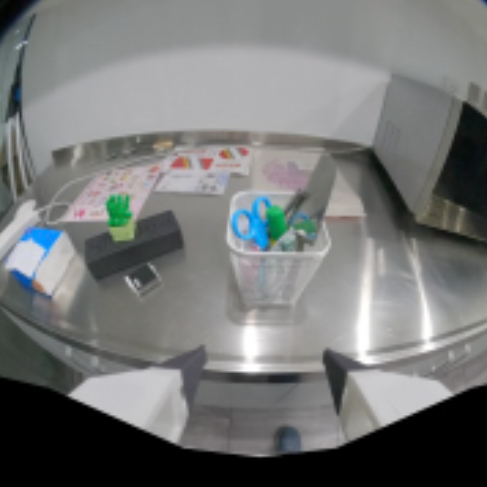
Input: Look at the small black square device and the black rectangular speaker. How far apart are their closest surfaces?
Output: ~1.7 cm
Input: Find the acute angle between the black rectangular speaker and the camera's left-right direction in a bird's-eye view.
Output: ~29°
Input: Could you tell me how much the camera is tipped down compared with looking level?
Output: ~45°
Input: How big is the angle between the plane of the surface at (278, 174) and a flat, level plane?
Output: ~0°
